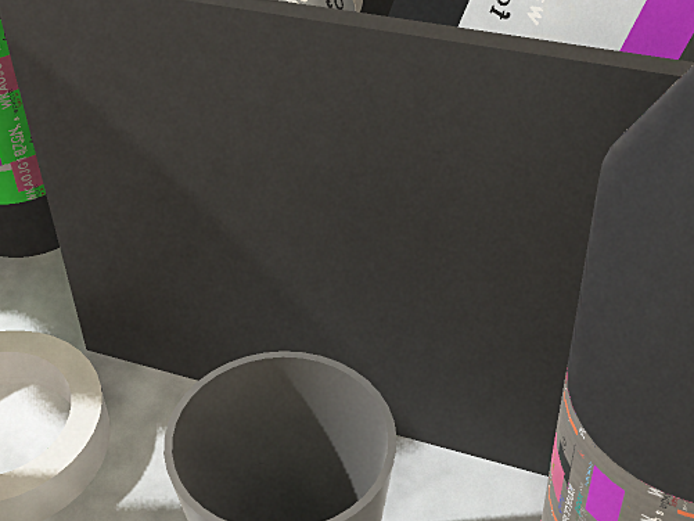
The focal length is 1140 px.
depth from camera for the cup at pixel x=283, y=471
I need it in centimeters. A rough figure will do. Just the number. 47
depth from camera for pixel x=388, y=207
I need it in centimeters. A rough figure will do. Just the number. 45
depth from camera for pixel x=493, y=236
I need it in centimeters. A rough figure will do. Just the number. 44
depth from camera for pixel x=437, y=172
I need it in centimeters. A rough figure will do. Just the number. 43
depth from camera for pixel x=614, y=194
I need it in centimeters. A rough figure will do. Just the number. 30
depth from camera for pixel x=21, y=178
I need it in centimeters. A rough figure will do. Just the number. 60
